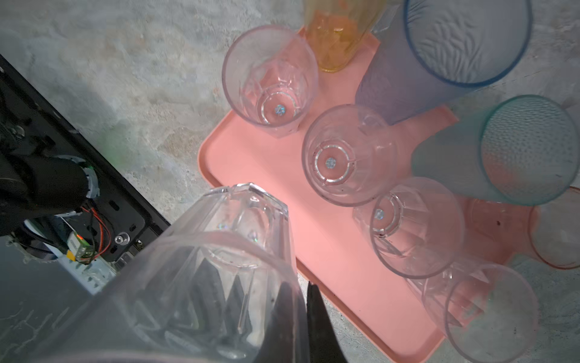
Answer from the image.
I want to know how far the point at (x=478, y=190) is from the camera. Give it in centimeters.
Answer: 16.6 centimeters
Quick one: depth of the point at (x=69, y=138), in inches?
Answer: 10.5 inches
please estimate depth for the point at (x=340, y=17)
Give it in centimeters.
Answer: 16.4 centimeters
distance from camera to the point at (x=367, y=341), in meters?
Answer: 0.270 meters
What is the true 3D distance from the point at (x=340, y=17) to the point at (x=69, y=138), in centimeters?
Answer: 35.5 centimeters
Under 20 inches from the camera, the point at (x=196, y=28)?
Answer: yes
